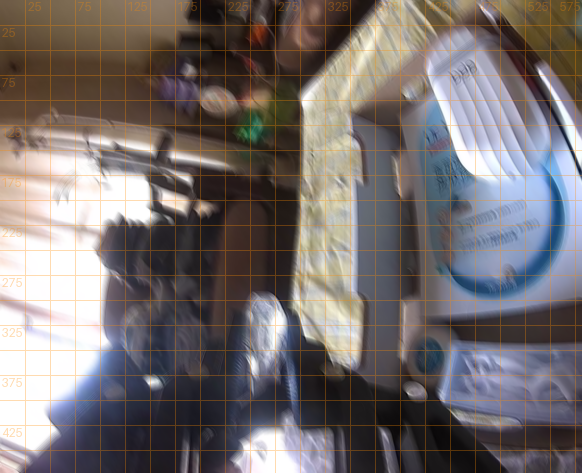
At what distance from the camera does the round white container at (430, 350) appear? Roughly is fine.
16 cm.
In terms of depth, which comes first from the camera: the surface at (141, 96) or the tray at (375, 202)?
The tray at (375, 202).
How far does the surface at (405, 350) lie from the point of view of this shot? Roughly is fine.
19 cm.
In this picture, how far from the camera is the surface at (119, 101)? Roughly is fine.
147 cm.
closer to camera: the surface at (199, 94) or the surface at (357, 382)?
The surface at (357, 382).
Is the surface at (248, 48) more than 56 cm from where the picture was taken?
Yep.
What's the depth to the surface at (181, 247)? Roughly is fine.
96 cm.
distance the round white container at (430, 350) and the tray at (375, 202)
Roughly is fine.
12 cm.
